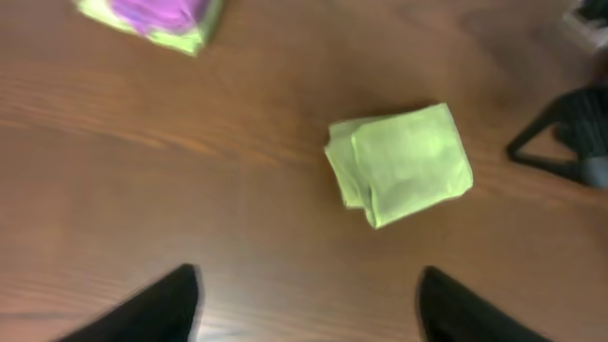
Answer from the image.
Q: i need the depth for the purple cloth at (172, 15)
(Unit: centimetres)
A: 32.1 centimetres
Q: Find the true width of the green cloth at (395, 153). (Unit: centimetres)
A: 15.2 centimetres
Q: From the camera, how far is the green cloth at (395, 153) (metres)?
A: 0.350 metres
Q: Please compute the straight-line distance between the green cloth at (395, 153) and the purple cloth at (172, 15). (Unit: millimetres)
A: 283 millimetres
